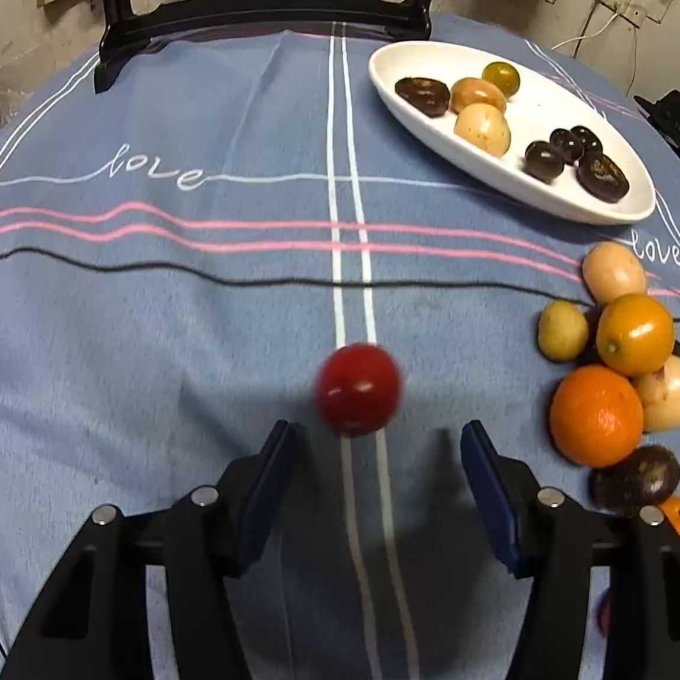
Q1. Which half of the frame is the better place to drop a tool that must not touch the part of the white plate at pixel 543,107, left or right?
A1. Left.

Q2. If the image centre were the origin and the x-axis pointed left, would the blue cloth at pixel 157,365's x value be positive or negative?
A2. Positive.

